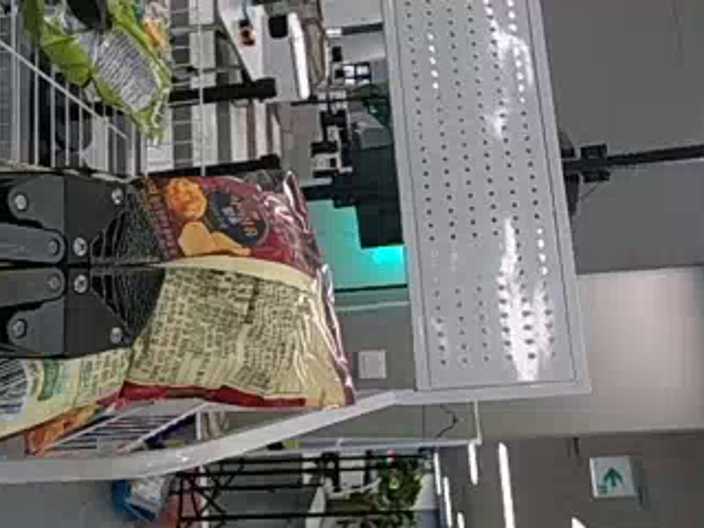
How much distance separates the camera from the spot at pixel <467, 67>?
23.3 in
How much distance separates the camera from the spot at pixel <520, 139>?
22.7 in
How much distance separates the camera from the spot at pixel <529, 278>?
21.9 in
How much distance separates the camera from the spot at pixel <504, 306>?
21.8 in
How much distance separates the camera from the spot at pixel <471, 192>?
22.6 in
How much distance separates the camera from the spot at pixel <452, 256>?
22.2 in
